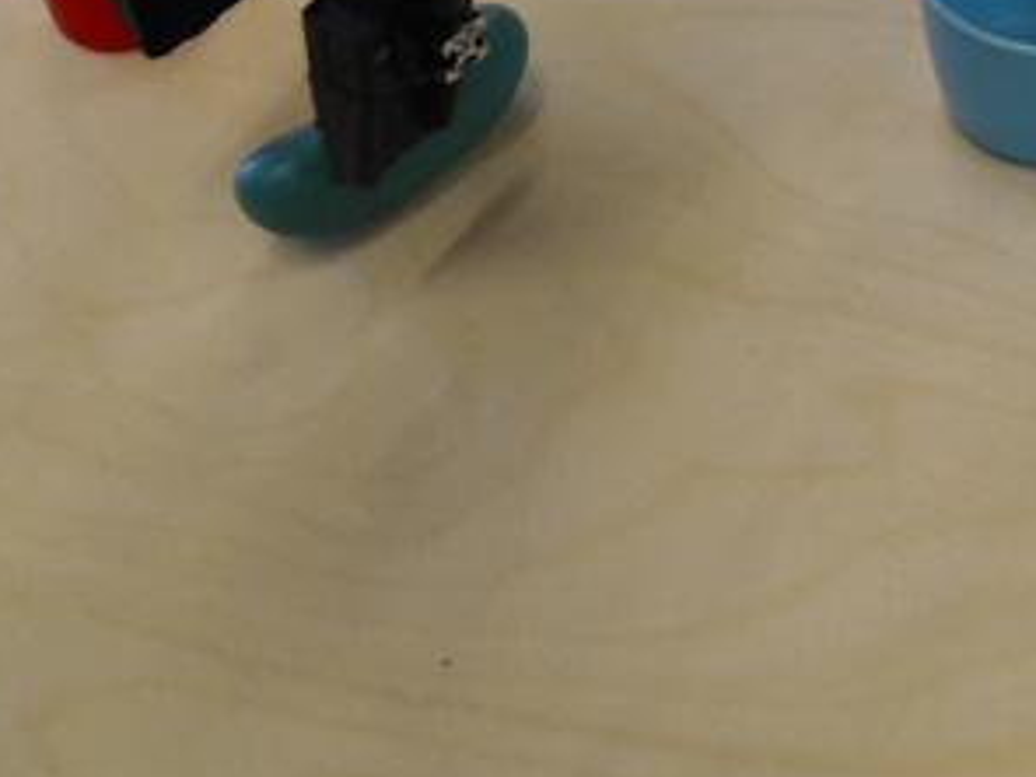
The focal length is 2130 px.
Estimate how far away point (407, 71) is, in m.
0.382
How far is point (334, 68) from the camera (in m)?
0.377
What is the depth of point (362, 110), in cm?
38.0
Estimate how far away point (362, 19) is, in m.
0.366
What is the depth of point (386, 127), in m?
0.402
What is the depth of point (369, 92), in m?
0.376
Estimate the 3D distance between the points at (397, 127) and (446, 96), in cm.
1.1
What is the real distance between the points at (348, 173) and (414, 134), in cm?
1.6
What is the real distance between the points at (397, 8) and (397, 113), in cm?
3.8
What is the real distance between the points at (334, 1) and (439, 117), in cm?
4.9
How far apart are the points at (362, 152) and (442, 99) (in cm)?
2.3
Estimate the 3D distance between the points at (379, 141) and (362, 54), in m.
0.026
